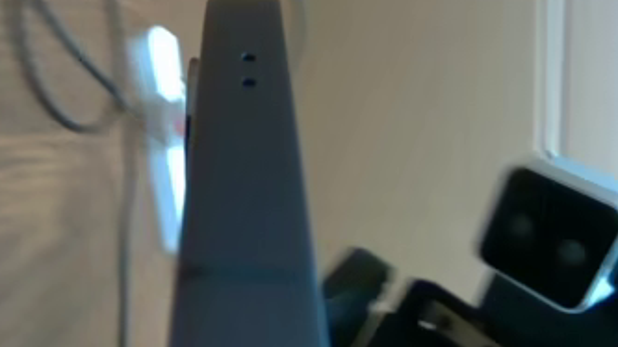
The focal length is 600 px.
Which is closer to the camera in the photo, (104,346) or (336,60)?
(104,346)

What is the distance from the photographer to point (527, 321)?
0.247 m

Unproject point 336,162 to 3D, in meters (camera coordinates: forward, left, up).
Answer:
(0.885, -0.036, 0.015)

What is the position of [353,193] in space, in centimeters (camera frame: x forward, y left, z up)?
(89.1, -6.0, -3.1)

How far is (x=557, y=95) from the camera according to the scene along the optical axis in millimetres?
846

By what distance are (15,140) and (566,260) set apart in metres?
0.277

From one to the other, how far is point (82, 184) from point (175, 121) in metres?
0.137

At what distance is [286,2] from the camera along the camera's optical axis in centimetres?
86.4

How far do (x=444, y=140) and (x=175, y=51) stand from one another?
44.5cm

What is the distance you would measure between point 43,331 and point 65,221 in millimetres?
74

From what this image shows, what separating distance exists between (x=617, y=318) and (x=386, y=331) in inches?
3.19

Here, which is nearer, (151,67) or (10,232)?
(10,232)

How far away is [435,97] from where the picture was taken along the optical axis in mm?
859

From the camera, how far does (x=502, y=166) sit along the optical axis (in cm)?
86.7

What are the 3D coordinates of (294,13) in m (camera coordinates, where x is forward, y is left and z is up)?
(0.865, 0.024, 0.220)

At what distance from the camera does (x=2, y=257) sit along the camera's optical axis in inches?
11.85

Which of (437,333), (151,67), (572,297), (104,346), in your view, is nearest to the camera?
(572,297)

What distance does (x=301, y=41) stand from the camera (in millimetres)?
868

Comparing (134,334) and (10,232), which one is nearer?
(10,232)

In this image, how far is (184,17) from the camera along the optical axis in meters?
0.683

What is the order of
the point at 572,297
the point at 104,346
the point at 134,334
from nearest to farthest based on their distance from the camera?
the point at 572,297, the point at 104,346, the point at 134,334

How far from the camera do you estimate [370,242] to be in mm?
903

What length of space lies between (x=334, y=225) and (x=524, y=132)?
276 millimetres
